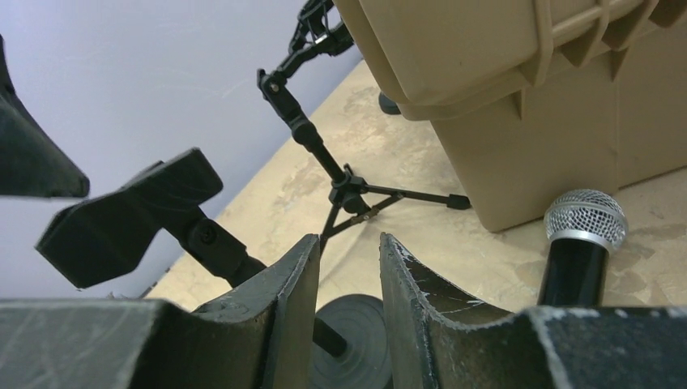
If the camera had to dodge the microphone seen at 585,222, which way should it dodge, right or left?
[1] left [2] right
[1]
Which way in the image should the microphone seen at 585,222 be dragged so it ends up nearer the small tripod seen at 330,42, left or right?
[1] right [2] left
[2]
